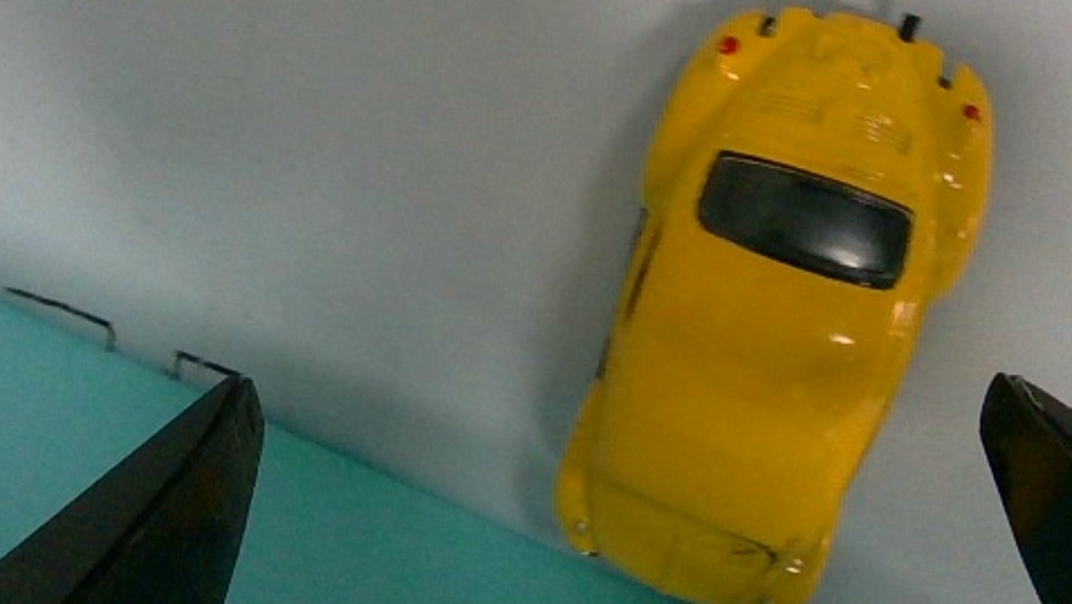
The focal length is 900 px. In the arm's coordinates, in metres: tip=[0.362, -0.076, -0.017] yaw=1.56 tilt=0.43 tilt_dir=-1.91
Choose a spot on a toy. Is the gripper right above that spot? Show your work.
Toy: pixel (786, 304)
Spot straight below the gripper: (646, 315)
Gap right in the image ≈ 0.017 m
Gap up in the image ≈ 0.006 m
Image right, in the arm's axes = (cos(yaw), sin(yaw)) = (cos(1.56), sin(1.56)) = (0.011, 1.000)
Image up, in the arm's axes = (-sin(yaw), cos(yaw)) = (-1.000, 0.011)
Move = gap right × image right + gap up × image up = 0.017 × (0.011, 1.000) + 0.006 × (-1.000, 0.011) = (-0.006, 0.017) m
Goal = tip + move = (0.362, -0.076) + (-0.006, 0.017) = (0.356, -0.059) m
Length of the move = √((-0.006)² + 0.017²) = 0.018 m
Lined up (within 0.02 m)? 0.018 < 0.02, so yes
